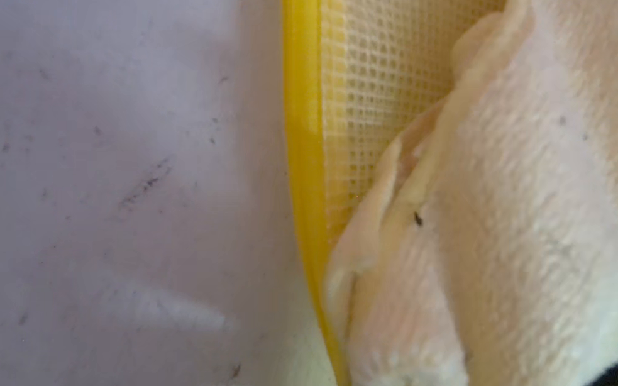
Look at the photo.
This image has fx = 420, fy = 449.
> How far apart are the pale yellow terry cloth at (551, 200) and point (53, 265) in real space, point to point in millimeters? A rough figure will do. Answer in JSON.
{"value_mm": 95}
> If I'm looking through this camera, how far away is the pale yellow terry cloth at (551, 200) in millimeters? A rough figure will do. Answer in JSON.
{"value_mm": 76}
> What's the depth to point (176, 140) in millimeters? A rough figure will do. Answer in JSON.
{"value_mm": 90}
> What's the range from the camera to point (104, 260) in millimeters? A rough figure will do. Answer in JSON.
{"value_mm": 88}
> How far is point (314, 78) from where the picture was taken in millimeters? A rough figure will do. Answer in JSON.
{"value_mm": 93}
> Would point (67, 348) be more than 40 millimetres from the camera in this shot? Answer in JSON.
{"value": true}
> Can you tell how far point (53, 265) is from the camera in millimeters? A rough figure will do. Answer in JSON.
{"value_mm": 85}
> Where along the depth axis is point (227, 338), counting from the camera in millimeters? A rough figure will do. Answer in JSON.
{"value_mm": 103}
